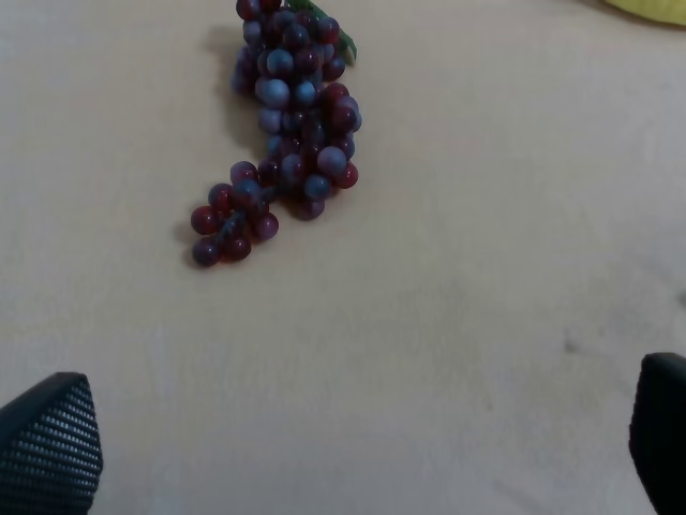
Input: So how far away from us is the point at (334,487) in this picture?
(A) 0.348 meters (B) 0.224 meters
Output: A
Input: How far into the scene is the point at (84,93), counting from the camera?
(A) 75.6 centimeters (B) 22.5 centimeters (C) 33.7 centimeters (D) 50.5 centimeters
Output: D
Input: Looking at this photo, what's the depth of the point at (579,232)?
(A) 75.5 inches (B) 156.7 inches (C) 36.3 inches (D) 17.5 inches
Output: D
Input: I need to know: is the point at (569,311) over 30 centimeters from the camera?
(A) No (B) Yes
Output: B
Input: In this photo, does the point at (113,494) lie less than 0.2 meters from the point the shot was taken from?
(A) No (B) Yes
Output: A
